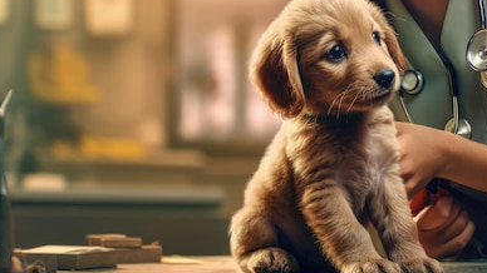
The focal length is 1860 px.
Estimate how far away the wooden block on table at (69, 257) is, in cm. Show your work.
Endpoints: (26, 256), (117, 258)
Physical span ≈ 10.7 cm
Span in pixels = √((117 - 26)² + (258 - 256)²) = 91 px
Distance = focal length × physical span / span in pixels = 1860 × 10.7 / 91 = 218.7 cm
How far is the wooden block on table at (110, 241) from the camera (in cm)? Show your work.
Endpoints: (85, 240), (142, 240)
Physical span ≈ 7.1 cm
Span in pixels = 142 - 85 = 57 px
Distance = focal length × physical span / span in pixels = 1860 × 7.1 / 57 = 231.7 cm
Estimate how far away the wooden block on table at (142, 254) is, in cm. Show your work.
Endpoints: (117, 254), (162, 253)
Physical span ≈ 5.6 cm
Span in pixels = √((162 - 117)² + (254 - 253)²) = 45 px
Distance = focal length × physical span / span in pixels = 1860 × 5.6 / 45 = 231.5 cm
